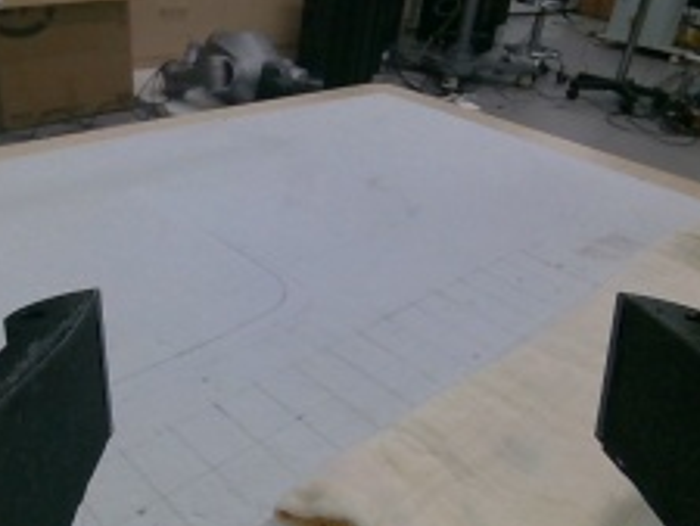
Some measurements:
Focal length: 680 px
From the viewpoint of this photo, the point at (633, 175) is 54.4 centimetres away.
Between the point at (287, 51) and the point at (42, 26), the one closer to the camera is the point at (42, 26).
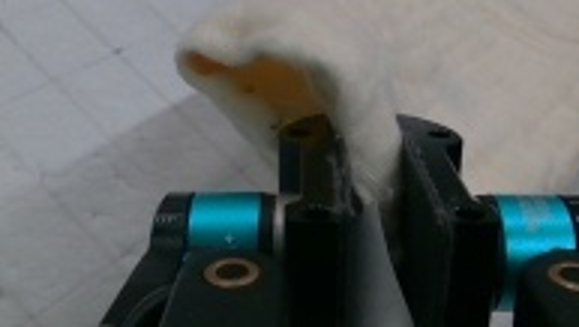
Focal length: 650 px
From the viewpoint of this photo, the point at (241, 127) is 14.2 centimetres away.
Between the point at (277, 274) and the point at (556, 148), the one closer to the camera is the point at (277, 274).
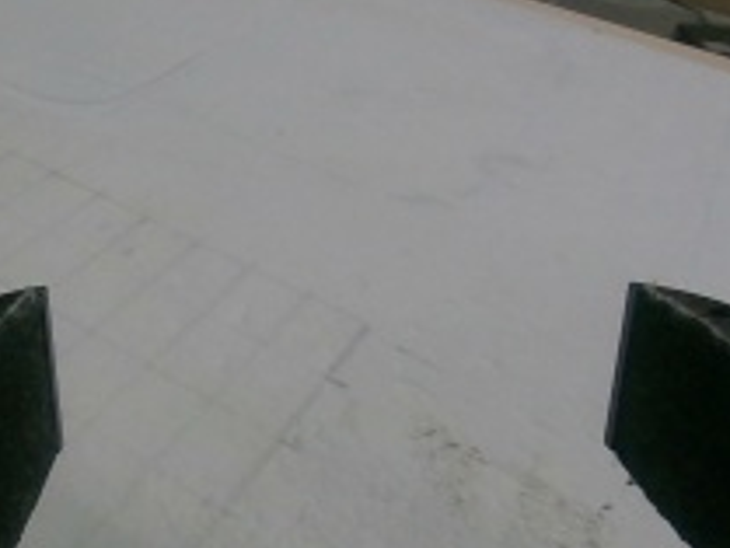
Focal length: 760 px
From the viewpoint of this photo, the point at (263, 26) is 35.2 centimetres away.
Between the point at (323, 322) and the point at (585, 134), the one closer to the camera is the point at (323, 322).
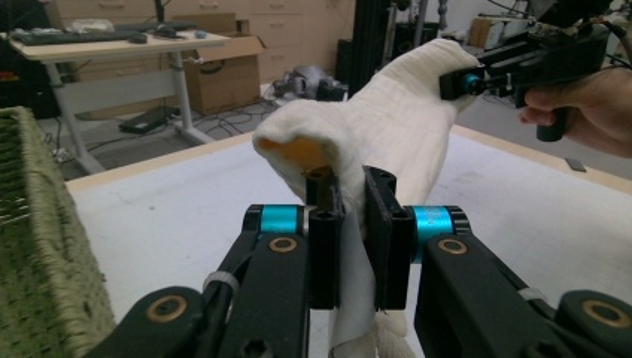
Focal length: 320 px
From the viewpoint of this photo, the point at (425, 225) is 8.2 centimetres away.
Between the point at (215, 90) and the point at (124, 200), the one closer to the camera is the point at (124, 200).
